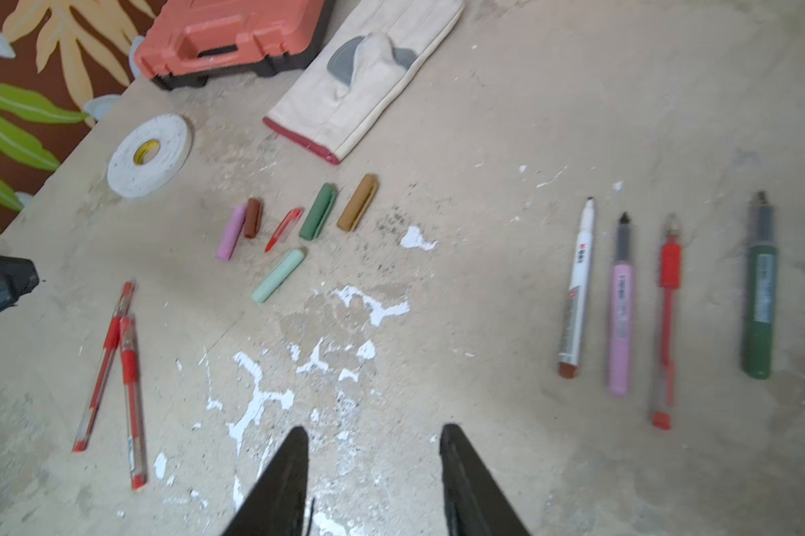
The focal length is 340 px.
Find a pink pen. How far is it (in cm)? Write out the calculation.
Pixel: (621, 306)
Edge pixels: (617, 395), (626, 213)
Span in pixels = √((626 − 617)² + (395 − 213)²) = 182 px
Physical span ≈ 12.2 cm
Depth = focal length × physical span ÷ span in pixels = 340 × 12.2 ÷ 182 = 22.8 cm
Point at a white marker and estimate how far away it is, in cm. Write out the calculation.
Pixel: (583, 242)
Edge pixels: (566, 378), (589, 197)
Span in pixels = √((589 − 566)² + (378 − 197)²) = 182 px
Physical span ≈ 12.9 cm
Depth = focal length × physical span ÷ span in pixels = 340 × 12.9 ÷ 182 = 24.1 cm
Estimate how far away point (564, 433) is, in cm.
21.5
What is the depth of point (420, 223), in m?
0.305
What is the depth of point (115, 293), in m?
0.373
